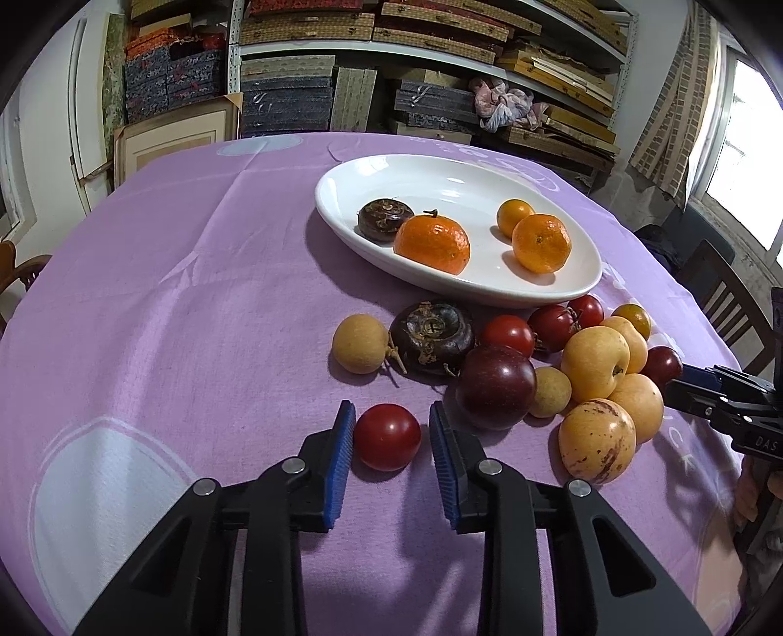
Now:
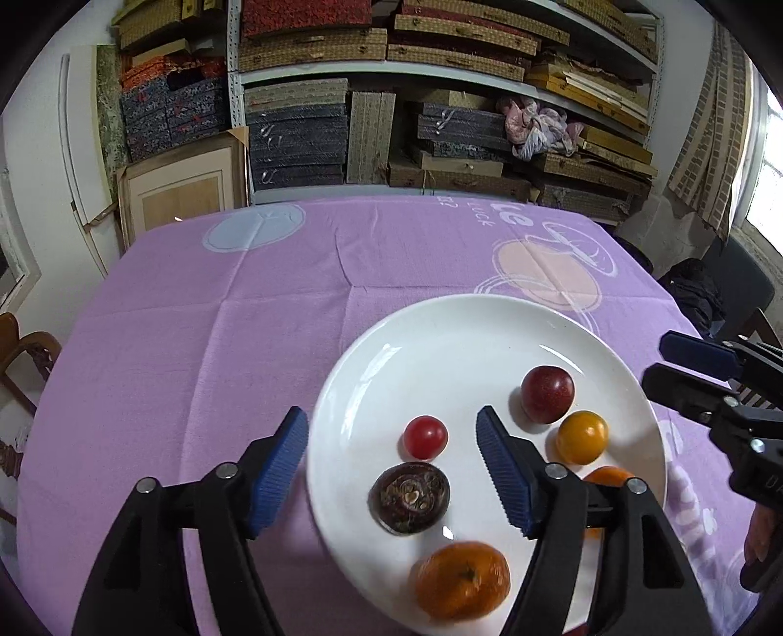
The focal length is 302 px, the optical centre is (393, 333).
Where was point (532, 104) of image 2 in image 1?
[501, 84]
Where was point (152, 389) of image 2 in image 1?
[179, 211]
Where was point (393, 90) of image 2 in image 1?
[375, 67]
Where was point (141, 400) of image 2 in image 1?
[167, 218]
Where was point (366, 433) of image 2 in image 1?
[356, 203]
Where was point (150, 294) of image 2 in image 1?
[173, 178]
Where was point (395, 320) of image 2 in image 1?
[377, 157]
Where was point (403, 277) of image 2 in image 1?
hidden
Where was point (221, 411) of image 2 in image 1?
[242, 210]
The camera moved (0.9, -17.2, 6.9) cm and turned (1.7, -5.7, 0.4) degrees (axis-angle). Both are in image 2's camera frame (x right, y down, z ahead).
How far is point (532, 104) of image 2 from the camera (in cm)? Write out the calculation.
Match in image 1: (501, 84)
Lens distortion: too large to triangulate
Estimated depth ≈ 88.0 cm
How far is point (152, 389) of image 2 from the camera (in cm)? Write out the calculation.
Match in image 1: (179, 211)
Lens distortion: too large to triangulate
Estimated depth ≈ 20.3 cm
